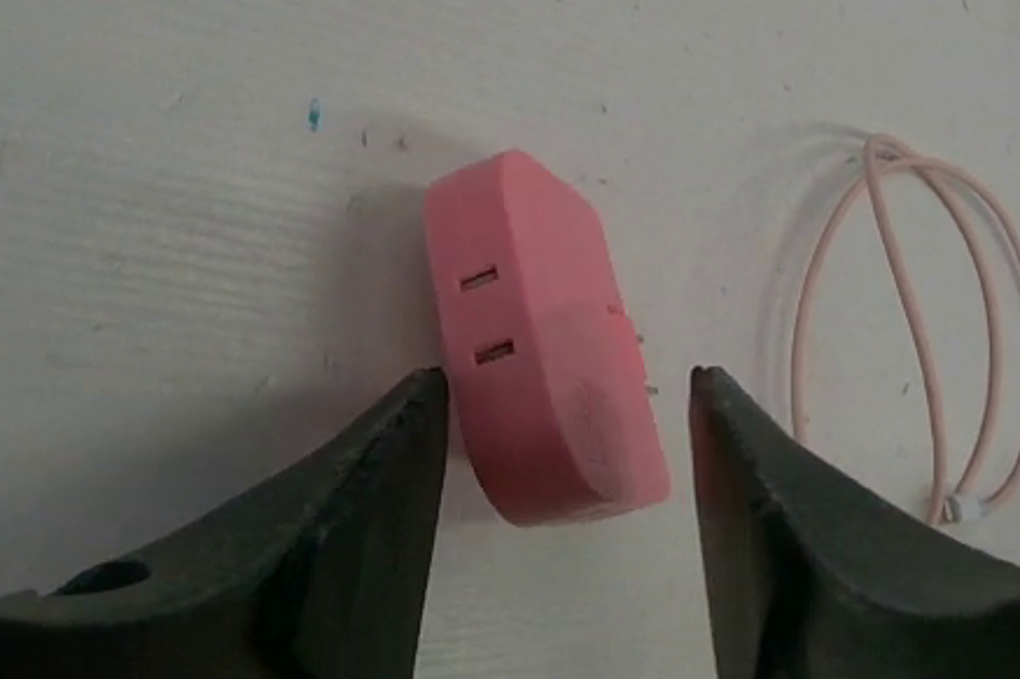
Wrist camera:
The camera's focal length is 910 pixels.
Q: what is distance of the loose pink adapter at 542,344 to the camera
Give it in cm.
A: 15.1 cm
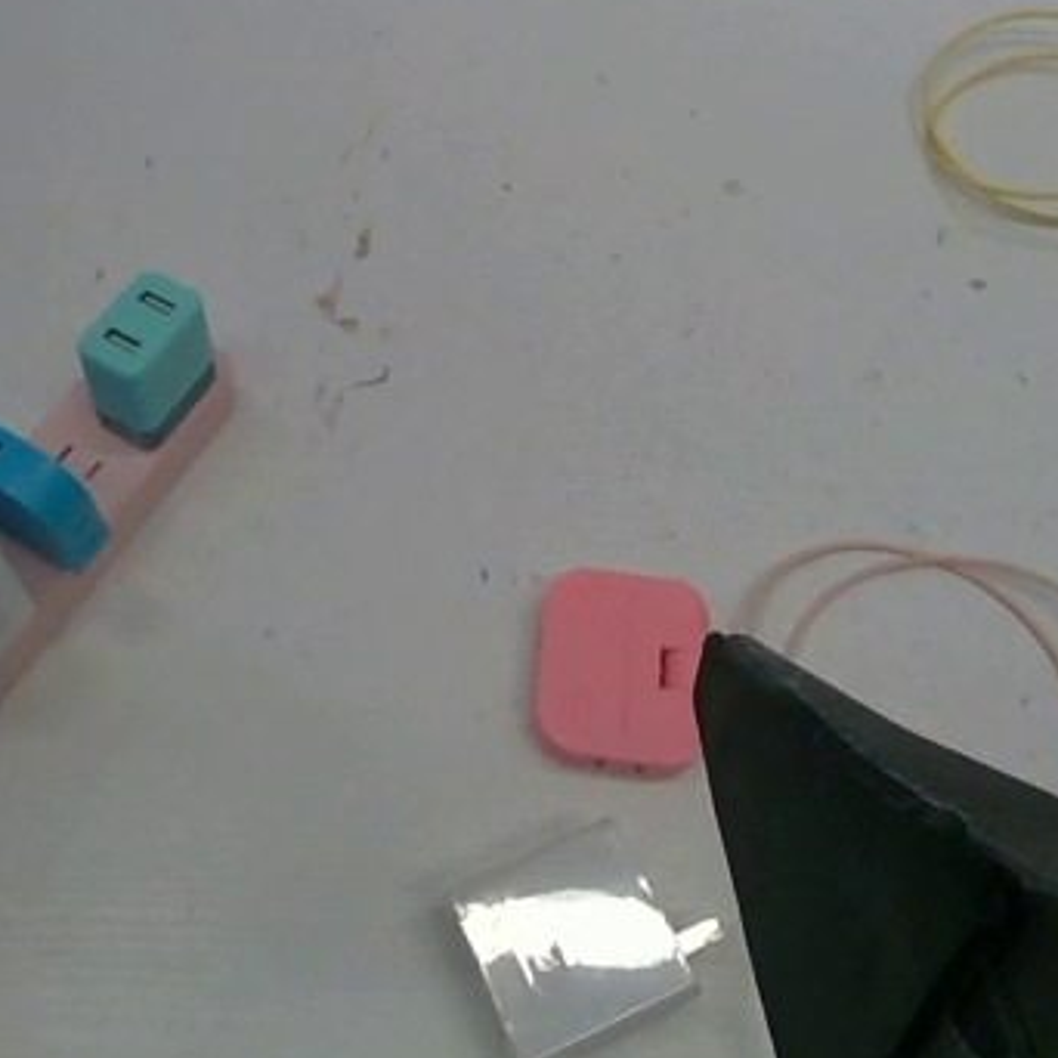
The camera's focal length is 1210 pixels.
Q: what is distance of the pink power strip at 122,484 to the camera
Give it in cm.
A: 40.7 cm
